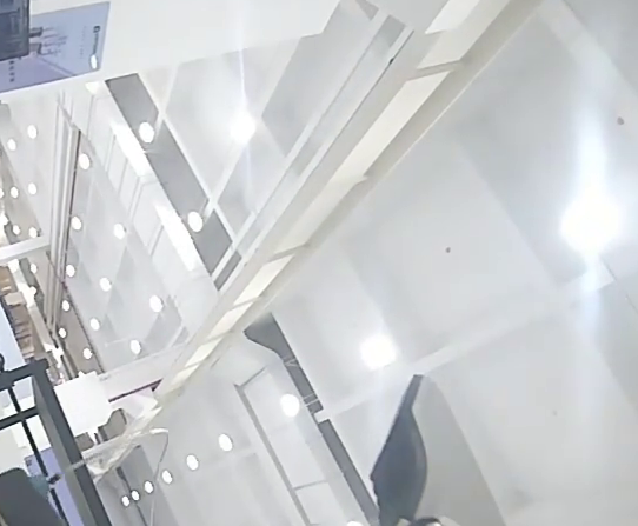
what is distance of the spot at pixel <38, 158> to the camera
Answer in m. Digits only.
Answer: 5.31
Which is farther from the spot the photo was taken from, the spot at pixel <617, 497> or the spot at pixel <70, 287>?
Answer: spot at pixel <70, 287>
Give me the depth of the spot at pixel <633, 468>. Answer in m. Digits only.
Answer: 4.80
What distance separates the spot at pixel <582, 39> from the camera (m)? Digits only.
Answer: 5.07
what is distance of the spot at pixel <39, 346> to the camera
Answer in m. Digits only.
Answer: 5.32
How far from the camera would you say the spot at pixel <124, 310> is (m)? Digits only.
Answer: 6.09
Now find how far the spot at pixel <38, 158> is from the spot at pixel <617, 497>. Answer in m. Digits only.
Answer: 5.78
